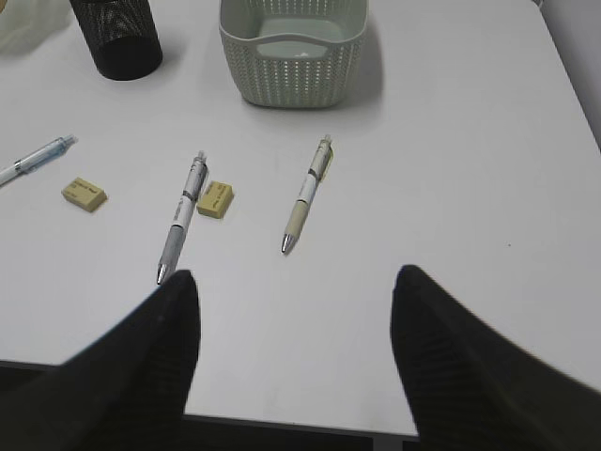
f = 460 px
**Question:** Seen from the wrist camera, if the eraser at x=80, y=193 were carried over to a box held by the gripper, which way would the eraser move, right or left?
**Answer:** right

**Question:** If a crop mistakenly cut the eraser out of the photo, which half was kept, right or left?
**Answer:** right

